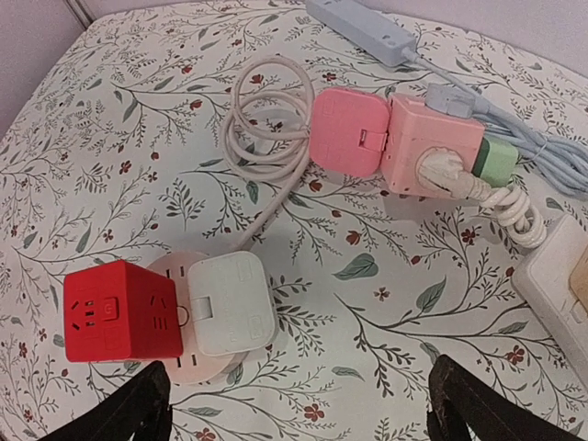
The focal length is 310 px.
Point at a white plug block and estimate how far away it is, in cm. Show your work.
Location: (231, 300)
Edges: (222, 255), (241, 351)
Apparent span = sqrt((241 - 222)^2 + (351 - 255)^2) = 98 px
Physical span: about 6.3 cm
Depth = focal length * physical span / apparent span = 310 * 6.3 / 98 = 19.9 cm
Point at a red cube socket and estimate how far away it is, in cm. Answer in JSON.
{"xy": [119, 305], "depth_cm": 15.4}
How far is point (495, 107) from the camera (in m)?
0.24
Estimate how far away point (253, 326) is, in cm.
18.4
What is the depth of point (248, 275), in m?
0.20
